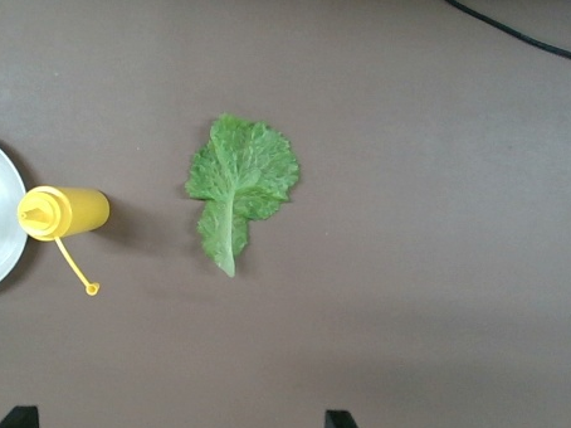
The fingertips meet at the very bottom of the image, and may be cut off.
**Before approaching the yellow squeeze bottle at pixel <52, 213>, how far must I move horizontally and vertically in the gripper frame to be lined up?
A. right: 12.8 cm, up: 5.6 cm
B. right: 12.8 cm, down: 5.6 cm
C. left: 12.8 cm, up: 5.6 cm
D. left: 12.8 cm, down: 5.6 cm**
C

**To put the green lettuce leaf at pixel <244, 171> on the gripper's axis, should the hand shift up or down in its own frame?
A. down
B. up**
B

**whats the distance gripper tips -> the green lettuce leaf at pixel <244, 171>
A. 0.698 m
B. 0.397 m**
B

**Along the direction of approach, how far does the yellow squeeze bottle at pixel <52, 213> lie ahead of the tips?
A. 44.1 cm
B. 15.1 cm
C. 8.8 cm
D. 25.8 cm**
D

